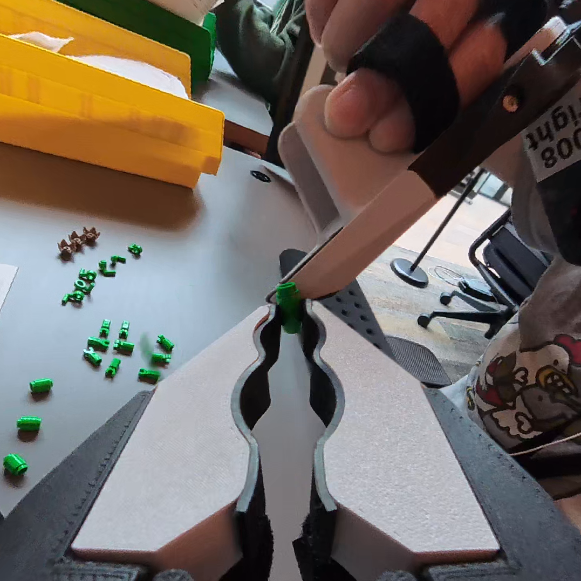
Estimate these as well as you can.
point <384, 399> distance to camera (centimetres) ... 9
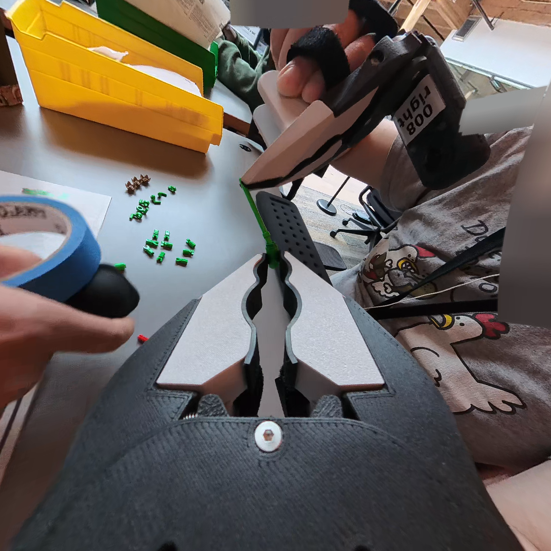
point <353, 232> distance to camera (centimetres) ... 208
